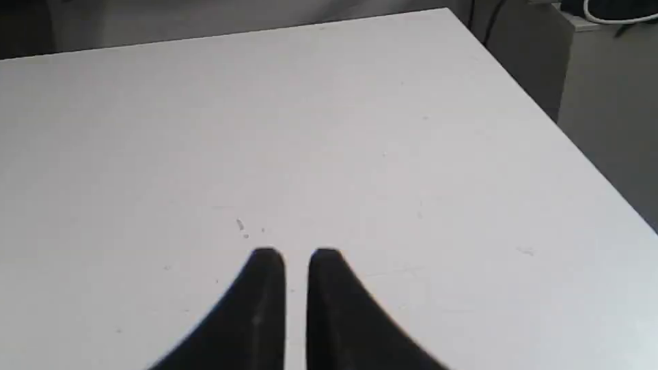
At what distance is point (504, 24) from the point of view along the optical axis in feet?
4.182

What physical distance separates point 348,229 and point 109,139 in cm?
22.3

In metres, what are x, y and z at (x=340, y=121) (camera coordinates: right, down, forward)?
(0.010, -0.055, 0.524)

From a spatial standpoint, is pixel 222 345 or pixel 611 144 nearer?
pixel 222 345

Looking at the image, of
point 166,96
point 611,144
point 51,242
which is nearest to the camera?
point 51,242

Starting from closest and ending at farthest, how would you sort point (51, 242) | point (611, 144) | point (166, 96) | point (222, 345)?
1. point (222, 345)
2. point (51, 242)
3. point (166, 96)
4. point (611, 144)

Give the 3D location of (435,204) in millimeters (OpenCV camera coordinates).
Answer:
(74, 13, 435)

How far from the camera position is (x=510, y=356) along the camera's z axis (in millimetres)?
336

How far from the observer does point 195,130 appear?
1.668 feet

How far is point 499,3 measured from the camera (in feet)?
4.206

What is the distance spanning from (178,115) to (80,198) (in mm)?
126

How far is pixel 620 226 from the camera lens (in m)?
0.419

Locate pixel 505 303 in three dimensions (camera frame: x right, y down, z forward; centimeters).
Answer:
(10.1, 6.8, 36.4)

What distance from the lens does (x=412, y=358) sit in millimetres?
79

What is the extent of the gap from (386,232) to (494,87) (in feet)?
0.755

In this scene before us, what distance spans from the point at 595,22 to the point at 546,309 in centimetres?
82.2

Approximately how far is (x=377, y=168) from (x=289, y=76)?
17.1cm

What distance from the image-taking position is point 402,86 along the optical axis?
0.573 meters

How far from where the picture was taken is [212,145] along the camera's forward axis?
19.37 inches

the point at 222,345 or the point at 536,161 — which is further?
the point at 536,161

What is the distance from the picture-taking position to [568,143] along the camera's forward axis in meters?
0.498

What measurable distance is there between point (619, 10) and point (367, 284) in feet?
2.943

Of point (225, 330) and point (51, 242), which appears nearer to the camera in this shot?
point (225, 330)
